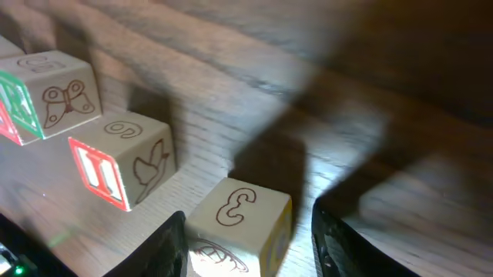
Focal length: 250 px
how do i move the hand so it points straight at the cube at (239, 222), left/right and up/down
(Unit: cm)
0.1 left, 0.8 up
Checking: how far is the cube at (239, 222) from my camera right now in cm? Leave out the unit.
8.6
